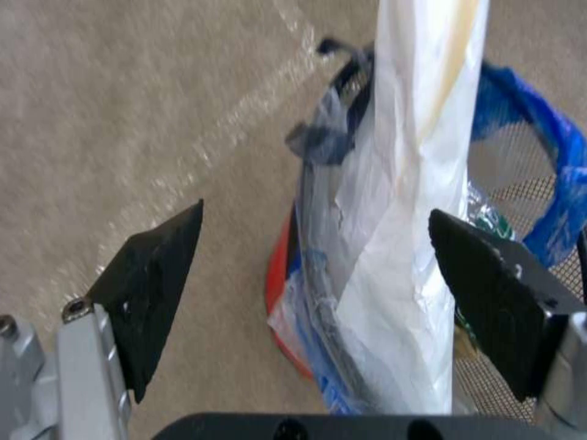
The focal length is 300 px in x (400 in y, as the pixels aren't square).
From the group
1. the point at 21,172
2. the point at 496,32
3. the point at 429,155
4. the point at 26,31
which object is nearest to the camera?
the point at 429,155

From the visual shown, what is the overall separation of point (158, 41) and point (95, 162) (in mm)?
180

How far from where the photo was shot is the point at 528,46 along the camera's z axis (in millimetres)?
722

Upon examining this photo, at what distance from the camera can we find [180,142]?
44.8cm

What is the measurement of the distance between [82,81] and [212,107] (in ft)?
0.606

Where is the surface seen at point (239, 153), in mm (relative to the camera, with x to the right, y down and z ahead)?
(-81, -76, 469)

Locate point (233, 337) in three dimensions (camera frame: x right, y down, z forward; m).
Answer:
(-0.077, 0.119, 0.398)

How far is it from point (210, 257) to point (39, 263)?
205 millimetres

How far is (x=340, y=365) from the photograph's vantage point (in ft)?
0.639

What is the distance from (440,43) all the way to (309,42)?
1.505 ft

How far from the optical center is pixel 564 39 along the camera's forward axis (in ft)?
2.497

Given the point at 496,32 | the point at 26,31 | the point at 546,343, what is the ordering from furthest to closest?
the point at 496,32
the point at 26,31
the point at 546,343

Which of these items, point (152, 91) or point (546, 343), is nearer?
point (546, 343)

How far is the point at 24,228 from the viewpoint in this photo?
14.70 inches

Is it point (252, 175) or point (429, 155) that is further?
point (252, 175)

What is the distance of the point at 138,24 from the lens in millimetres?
483

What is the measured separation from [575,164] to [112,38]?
0.572 m

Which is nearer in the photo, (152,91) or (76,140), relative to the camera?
(76,140)

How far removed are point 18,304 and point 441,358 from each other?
0.452 metres

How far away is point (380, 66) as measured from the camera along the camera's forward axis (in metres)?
0.164

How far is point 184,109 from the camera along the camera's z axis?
18.20 inches

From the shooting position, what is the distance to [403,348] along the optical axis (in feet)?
0.595

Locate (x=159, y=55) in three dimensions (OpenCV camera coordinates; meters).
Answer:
(-0.209, -0.194, 0.474)
